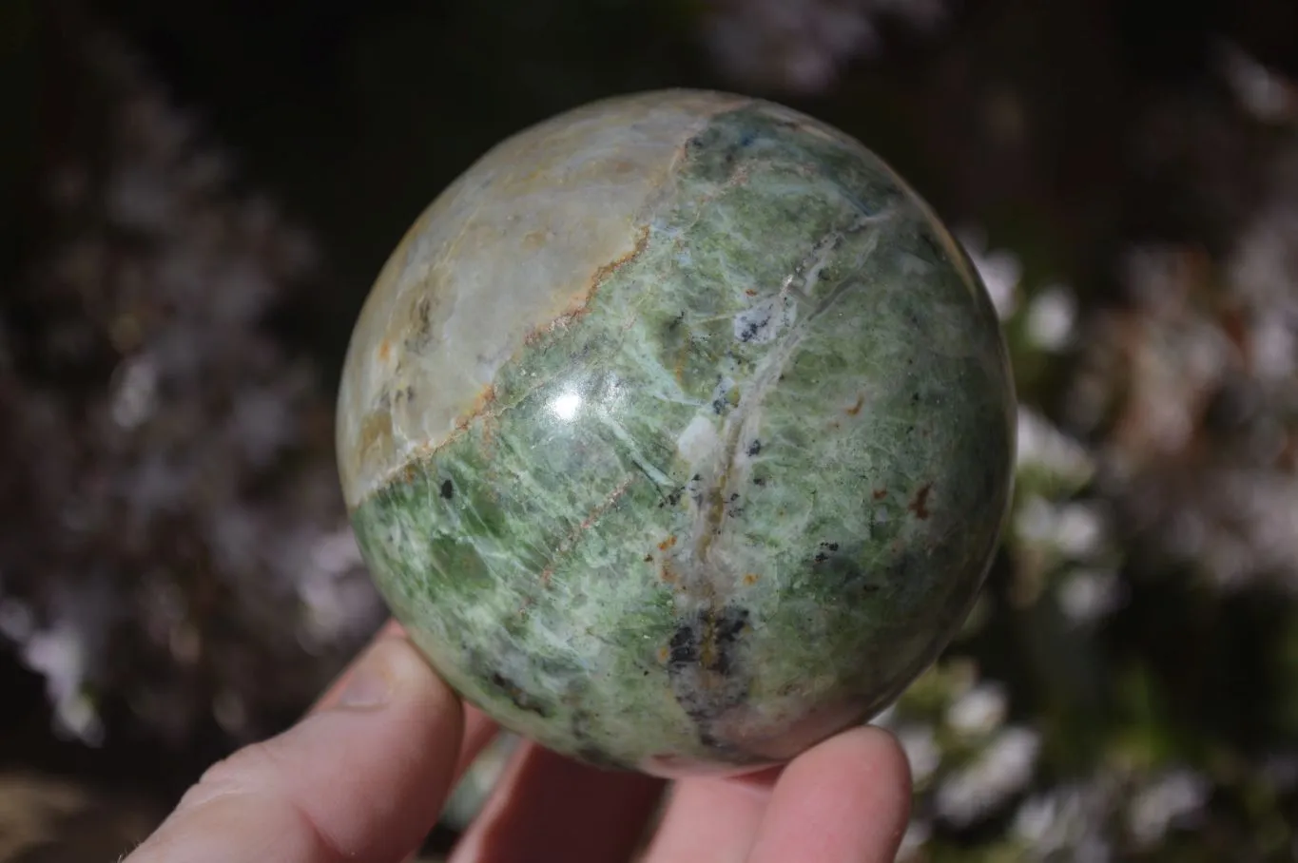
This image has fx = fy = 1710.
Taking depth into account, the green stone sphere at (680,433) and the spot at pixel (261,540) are 10.2 cm apart.
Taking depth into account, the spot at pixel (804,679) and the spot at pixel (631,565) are 2.4 cm apart.
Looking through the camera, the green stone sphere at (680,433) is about 18.2 cm away.
